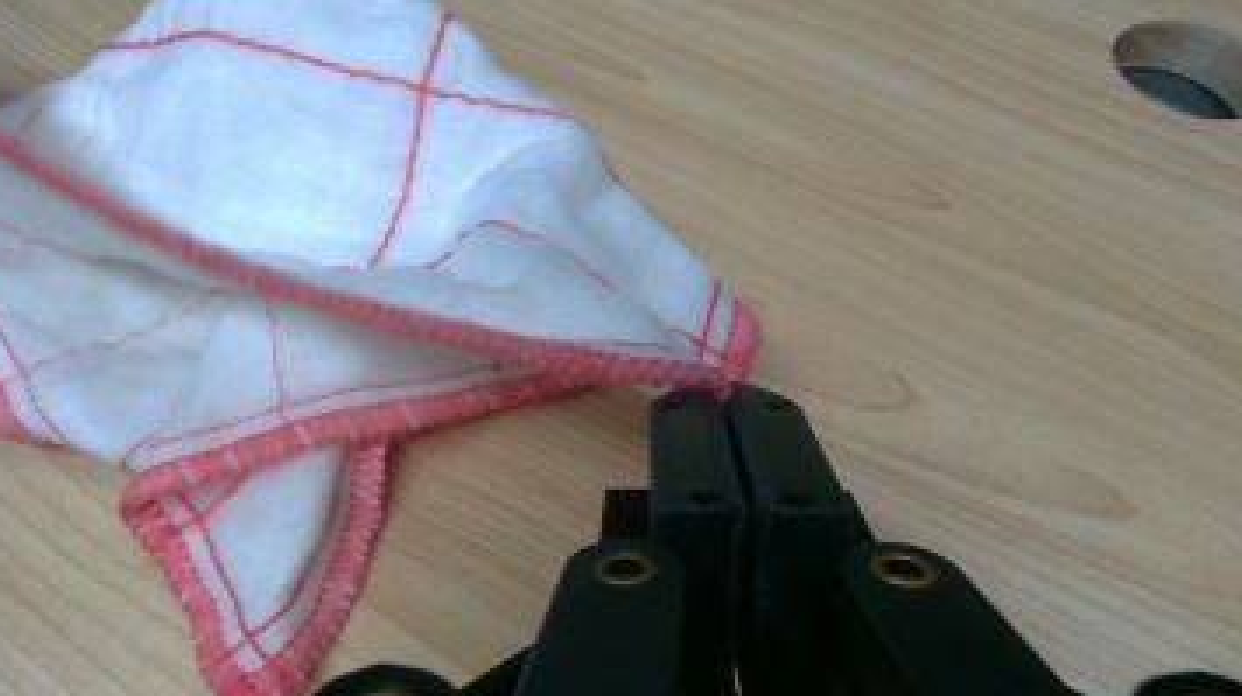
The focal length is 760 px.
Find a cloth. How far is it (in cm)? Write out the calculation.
Location: (281, 250)
Edges: (47, 443), (499, 69)
Span in pixels = √((499 − 47)² + (443 − 69)²) = 587 px
Physical span ≈ 12.6 cm
Distance = focal length × physical span ÷ span in pixels = 760 × 12.6 ÷ 587 = 16.3 cm
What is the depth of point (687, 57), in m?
0.238
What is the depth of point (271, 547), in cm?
14.7
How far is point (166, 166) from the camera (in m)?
0.168
